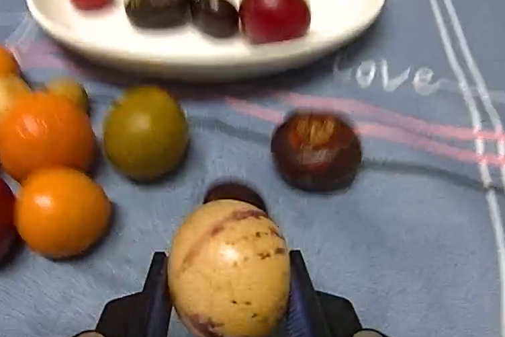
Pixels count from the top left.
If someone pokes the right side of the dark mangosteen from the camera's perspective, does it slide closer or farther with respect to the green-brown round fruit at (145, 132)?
closer
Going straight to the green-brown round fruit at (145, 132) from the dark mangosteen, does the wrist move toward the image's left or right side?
left
